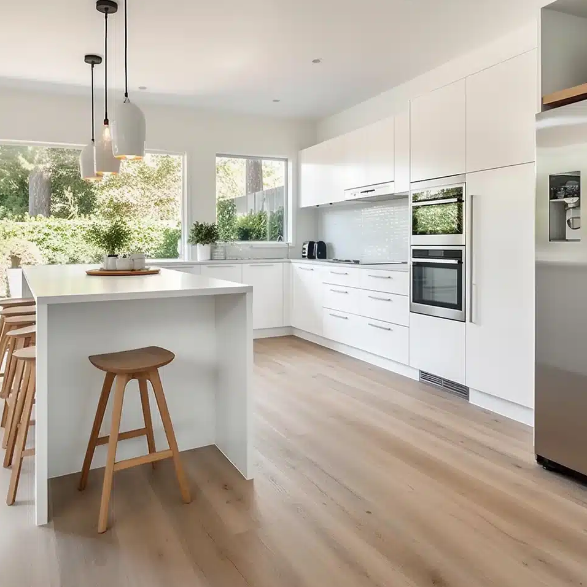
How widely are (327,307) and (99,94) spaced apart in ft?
10.1

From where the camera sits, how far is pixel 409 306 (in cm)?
418

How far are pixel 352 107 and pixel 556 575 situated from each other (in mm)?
5013

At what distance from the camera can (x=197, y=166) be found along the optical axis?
19.7 ft

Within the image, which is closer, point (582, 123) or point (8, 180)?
point (582, 123)

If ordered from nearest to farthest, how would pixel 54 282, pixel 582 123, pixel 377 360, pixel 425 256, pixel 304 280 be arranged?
pixel 582 123 < pixel 54 282 < pixel 425 256 < pixel 377 360 < pixel 304 280

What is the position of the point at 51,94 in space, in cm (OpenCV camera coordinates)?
(-240, -197, 531)

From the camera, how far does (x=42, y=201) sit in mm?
5467

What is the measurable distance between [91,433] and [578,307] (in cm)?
224

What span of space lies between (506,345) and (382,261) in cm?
224

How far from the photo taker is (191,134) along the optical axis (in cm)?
595

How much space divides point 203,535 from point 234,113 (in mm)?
5083

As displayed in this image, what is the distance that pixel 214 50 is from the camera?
411 centimetres

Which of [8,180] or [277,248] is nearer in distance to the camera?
[8,180]

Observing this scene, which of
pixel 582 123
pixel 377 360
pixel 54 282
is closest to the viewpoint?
pixel 582 123

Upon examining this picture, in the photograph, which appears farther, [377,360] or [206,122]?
[206,122]

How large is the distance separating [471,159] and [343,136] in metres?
2.05

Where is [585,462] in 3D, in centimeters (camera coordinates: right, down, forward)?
(129, 75, 237)

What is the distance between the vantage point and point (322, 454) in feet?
9.14

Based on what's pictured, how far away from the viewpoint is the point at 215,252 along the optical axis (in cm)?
600

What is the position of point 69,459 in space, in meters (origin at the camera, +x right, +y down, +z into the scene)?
(-1.05, 0.78, 2.53)

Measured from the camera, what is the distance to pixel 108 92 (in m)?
5.19

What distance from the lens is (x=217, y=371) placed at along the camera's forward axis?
9.14 ft
